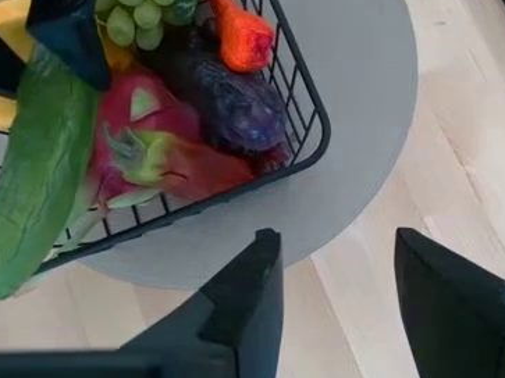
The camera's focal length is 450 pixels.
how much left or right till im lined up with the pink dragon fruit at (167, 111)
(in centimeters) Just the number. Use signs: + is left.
+8.6
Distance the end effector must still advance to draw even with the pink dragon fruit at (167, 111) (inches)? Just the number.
6.7
